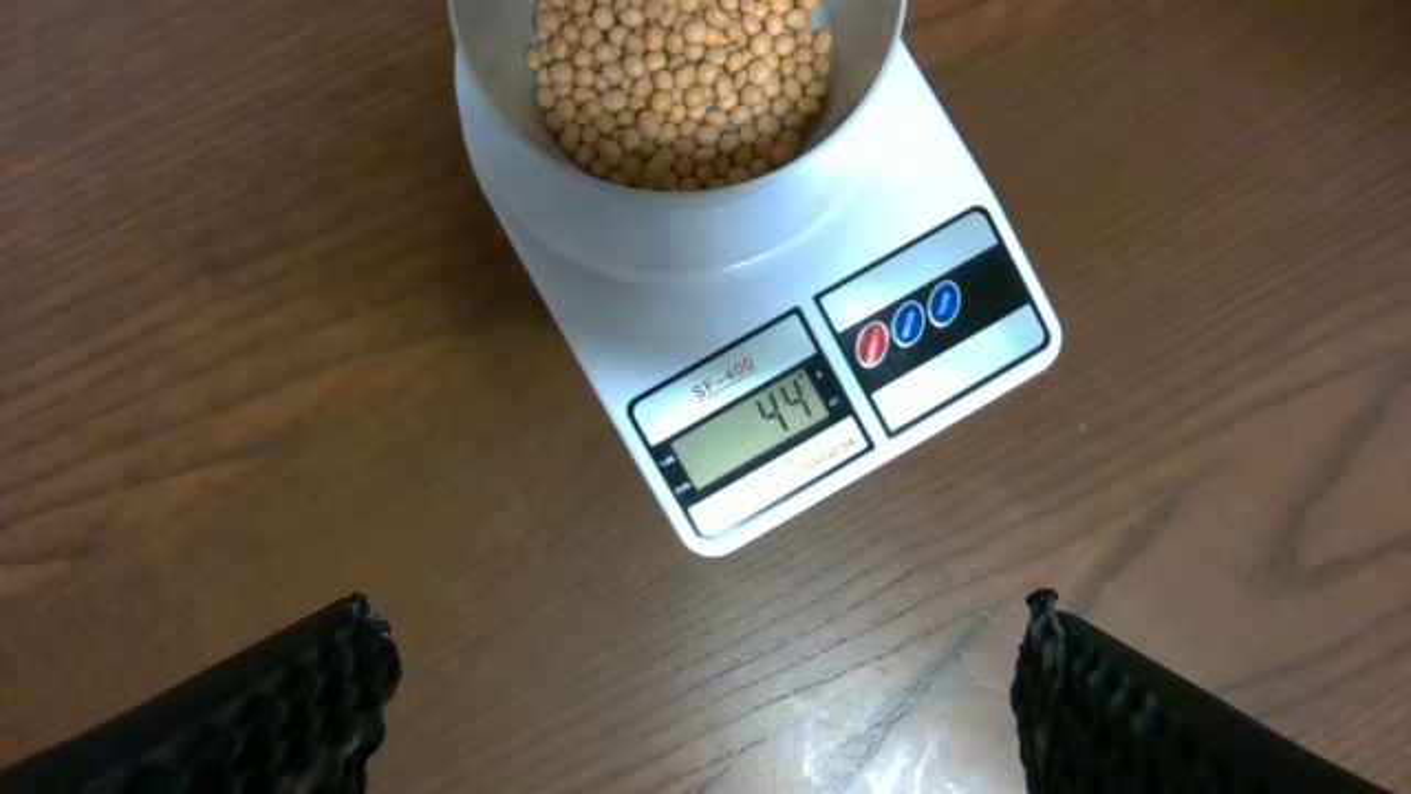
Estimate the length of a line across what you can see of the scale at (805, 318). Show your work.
Actual size ≈ 15.2 cm
Opposite edges: (557, 325), (942, 109)
Size in pixels = √((942 - 557)² + (325 - 109)²) = 441 px
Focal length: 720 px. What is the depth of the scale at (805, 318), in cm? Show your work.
Depth = focal length · actual size / size in pixels = 720 · 15.2 / 441 = 24.8 cm
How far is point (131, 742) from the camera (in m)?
0.061
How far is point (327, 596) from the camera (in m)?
0.256
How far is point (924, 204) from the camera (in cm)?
24.5
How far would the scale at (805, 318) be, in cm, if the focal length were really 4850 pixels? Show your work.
Depth = focal length · actual size / size in pixels = 4850 · 15.2 / 441 = 167.2 cm
